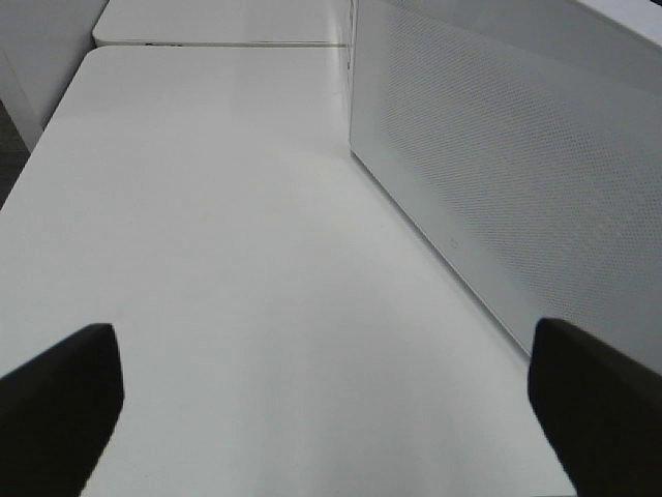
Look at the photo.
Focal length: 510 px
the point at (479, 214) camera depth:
37.8 cm
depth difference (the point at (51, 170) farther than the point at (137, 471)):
19.5 cm
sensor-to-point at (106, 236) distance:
48.0 cm
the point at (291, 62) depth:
67.1 cm
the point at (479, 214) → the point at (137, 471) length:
29.7 cm
